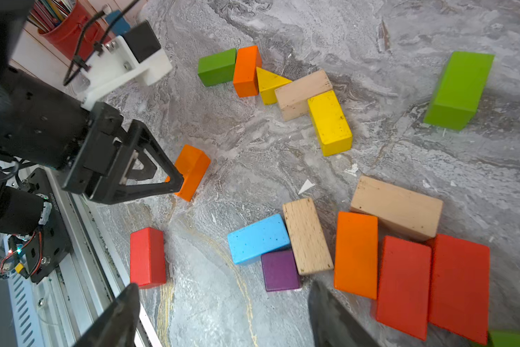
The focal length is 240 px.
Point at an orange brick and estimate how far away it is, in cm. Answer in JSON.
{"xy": [355, 279], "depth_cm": 18.6}
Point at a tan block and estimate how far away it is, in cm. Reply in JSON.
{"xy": [406, 210], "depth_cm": 19.1}
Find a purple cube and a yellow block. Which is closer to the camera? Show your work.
Purple cube: pixel (280, 272), depth: about 20.9 cm
Yellow block: pixel (334, 133), depth: about 24.0 cm
Comparison: 20.9 < 24.0
Closer: purple cube
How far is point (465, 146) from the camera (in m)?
0.218
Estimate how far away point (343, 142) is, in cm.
24.1
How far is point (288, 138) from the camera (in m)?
0.289
